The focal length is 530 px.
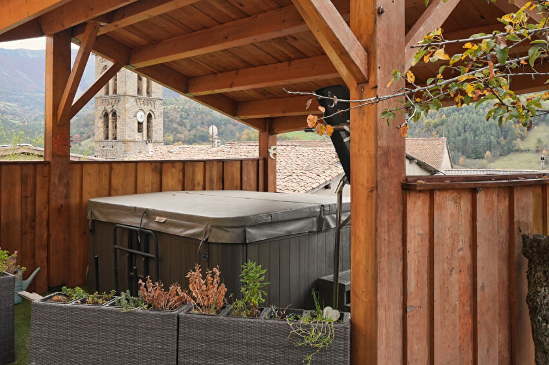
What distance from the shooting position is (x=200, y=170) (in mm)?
7027

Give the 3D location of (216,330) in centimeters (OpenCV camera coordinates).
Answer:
(-32, 79, 292)

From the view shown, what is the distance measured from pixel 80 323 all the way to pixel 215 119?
59236mm

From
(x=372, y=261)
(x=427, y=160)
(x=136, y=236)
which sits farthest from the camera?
(x=427, y=160)

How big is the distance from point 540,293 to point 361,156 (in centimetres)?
144

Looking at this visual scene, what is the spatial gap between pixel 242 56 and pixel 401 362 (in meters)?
4.38

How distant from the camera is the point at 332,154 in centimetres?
1858

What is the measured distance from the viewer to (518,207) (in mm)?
3435

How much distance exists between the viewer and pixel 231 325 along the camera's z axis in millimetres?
2896

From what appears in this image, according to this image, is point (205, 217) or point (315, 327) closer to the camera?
point (315, 327)

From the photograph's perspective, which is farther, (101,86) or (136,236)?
(101,86)

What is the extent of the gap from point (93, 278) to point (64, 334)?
8.49ft

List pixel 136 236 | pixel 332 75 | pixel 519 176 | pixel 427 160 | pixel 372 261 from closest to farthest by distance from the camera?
1. pixel 372 261
2. pixel 519 176
3. pixel 136 236
4. pixel 332 75
5. pixel 427 160

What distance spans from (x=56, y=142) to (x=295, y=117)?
3680 millimetres

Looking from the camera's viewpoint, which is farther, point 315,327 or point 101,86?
point 101,86

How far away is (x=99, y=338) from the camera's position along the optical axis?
3.05 meters

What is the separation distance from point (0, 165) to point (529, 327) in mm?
4685

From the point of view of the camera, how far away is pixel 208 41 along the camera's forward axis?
557 centimetres

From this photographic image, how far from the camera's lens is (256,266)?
319 cm

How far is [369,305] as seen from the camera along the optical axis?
2.80 m

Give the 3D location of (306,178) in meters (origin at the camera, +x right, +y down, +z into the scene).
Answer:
(0.88, -0.16, 15.01)

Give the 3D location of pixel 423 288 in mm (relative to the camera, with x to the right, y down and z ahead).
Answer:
(811, 570, 2954)

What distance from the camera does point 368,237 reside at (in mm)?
2800
